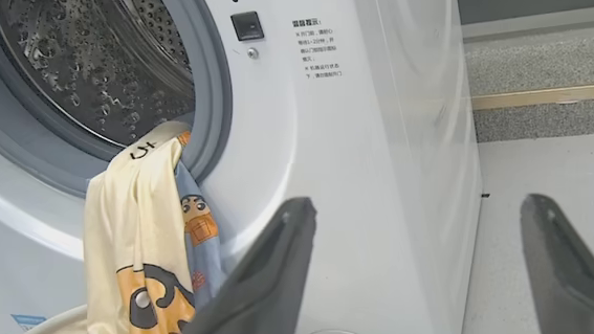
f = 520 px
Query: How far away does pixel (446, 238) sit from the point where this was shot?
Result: Around 23.4 inches.
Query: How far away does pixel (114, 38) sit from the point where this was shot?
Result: Around 32.7 inches.
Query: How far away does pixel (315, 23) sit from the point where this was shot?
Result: Around 15.3 inches.
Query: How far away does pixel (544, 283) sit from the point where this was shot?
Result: Around 3.4 inches.
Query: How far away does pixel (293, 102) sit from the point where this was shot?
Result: Around 17.2 inches.
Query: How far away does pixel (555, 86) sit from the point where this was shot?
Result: Around 38.6 inches.
